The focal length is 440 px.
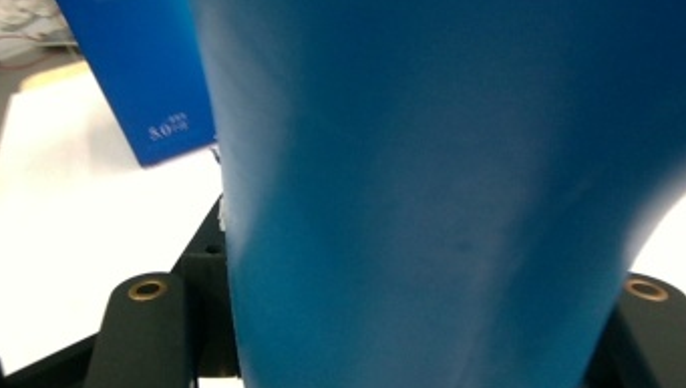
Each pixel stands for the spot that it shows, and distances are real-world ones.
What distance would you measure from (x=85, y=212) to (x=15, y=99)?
0.26m

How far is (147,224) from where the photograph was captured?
0.33 m

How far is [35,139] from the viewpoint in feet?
1.40

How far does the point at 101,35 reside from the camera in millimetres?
298

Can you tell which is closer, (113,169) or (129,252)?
(129,252)

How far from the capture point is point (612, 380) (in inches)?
2.77

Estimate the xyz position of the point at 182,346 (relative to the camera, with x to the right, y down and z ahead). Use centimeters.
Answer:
(-2.3, 2.2, 6.2)

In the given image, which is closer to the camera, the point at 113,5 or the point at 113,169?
the point at 113,5

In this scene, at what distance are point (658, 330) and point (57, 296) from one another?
333mm

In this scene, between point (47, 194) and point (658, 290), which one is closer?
point (658, 290)

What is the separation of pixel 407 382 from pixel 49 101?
556 mm

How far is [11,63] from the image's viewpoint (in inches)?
80.72

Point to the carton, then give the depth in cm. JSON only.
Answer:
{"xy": [135, 67], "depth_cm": 32.2}

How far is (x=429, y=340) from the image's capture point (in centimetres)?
5.8

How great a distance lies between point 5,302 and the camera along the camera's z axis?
28.9cm

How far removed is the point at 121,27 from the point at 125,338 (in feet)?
0.99

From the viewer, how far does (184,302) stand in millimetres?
72

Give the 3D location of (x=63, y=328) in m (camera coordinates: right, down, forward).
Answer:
(-0.179, 0.086, 0.272)
